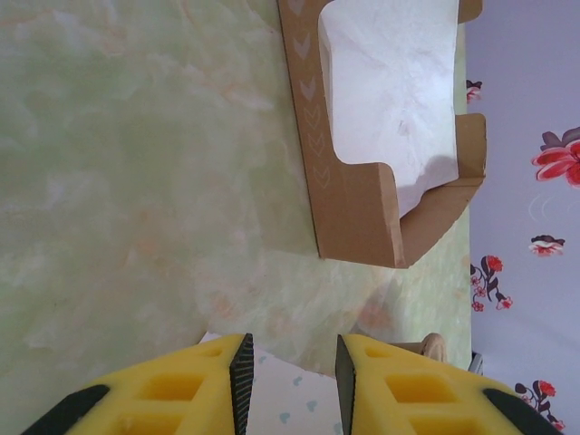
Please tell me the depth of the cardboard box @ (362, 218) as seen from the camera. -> 7.9 in.
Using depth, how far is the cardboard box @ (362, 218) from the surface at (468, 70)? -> 18.5 in.
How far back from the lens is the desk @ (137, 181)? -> 5.4 in.
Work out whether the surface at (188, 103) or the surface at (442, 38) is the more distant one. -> The surface at (442, 38).
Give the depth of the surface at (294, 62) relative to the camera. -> 7.6 in.
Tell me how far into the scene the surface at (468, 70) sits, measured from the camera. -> 21.3 in.
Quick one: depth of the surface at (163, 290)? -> 5.8 in.
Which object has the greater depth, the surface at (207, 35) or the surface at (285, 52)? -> The surface at (285, 52).
